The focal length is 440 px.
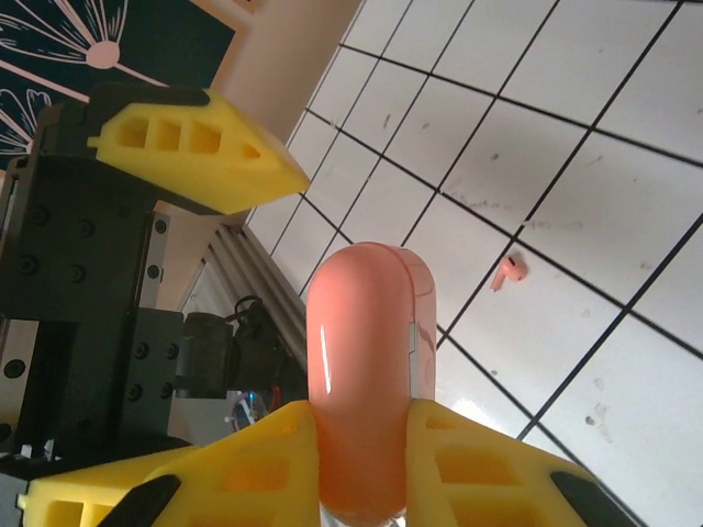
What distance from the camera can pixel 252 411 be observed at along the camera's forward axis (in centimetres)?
54.4

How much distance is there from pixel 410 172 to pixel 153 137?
360mm

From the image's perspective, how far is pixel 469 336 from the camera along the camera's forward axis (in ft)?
1.192

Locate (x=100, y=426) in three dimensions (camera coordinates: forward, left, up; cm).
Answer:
(15.1, 8.8, -5.6)

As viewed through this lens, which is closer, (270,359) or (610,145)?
(610,145)

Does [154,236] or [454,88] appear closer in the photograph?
[154,236]

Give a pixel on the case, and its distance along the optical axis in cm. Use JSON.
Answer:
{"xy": [368, 362], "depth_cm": 8.2}

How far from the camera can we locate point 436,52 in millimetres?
470

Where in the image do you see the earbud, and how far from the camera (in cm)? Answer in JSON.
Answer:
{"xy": [506, 270], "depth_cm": 34.2}

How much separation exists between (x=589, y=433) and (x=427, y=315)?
252 mm

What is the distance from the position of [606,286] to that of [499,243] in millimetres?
91

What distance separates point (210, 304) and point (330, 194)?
30.5 cm

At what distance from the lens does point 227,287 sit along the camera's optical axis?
0.683 meters

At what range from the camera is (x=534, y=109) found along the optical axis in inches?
14.51

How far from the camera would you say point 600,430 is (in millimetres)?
280

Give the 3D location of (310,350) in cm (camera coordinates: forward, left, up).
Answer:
(8.9, 0.8, -1.7)

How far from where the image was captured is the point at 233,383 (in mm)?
470

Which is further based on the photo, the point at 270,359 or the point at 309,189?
the point at 309,189

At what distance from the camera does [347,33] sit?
605 millimetres
